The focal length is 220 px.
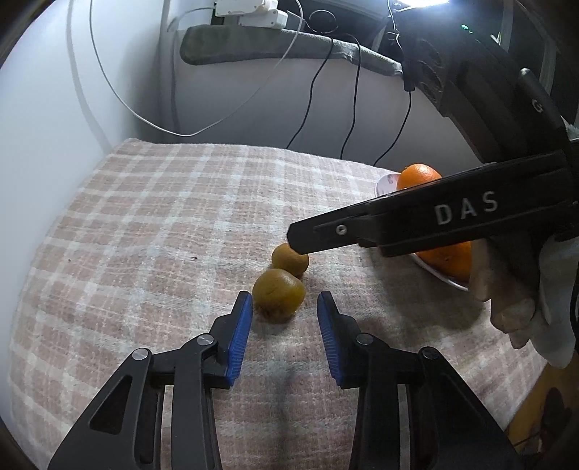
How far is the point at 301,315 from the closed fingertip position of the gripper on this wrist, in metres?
0.027

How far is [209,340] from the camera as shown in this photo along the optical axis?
7.8 cm

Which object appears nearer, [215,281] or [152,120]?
[215,281]

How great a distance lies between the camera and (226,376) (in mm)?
66

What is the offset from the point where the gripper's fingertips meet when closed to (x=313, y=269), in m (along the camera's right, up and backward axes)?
(0.023, 0.011, -0.046)

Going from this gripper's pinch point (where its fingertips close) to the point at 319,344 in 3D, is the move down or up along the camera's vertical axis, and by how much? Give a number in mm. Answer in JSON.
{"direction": "down", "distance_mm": 33}

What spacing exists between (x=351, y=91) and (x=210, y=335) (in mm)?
453

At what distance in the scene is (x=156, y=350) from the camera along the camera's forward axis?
0.108 metres

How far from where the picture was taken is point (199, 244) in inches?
6.75

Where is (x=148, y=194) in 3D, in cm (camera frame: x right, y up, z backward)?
(-14.4, 4.8, -19.9)

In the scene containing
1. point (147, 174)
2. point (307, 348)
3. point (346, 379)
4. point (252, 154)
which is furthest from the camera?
point (252, 154)

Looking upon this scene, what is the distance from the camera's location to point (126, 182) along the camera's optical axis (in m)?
0.206

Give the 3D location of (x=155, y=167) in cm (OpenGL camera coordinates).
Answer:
(-16.1, 9.1, -23.2)

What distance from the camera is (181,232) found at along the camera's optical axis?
17.4 cm

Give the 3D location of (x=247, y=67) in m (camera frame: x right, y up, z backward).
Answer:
(-0.070, 0.321, -0.317)

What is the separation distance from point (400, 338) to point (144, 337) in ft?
0.590

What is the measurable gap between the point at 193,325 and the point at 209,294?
0.084 ft

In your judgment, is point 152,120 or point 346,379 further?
point 152,120

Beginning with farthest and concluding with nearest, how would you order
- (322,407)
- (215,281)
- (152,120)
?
1. (152,120)
2. (215,281)
3. (322,407)

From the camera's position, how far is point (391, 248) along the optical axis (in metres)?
0.065

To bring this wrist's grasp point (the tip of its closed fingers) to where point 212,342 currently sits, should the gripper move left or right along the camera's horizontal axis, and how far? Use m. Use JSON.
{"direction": "left", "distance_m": 0.028}

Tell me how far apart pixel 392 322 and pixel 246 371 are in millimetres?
114

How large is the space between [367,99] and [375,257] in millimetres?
349

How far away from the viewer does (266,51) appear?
0.952 ft

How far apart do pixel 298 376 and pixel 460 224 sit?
0.119 m

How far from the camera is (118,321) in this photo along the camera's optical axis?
112 mm

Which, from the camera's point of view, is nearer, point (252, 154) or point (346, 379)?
point (346, 379)
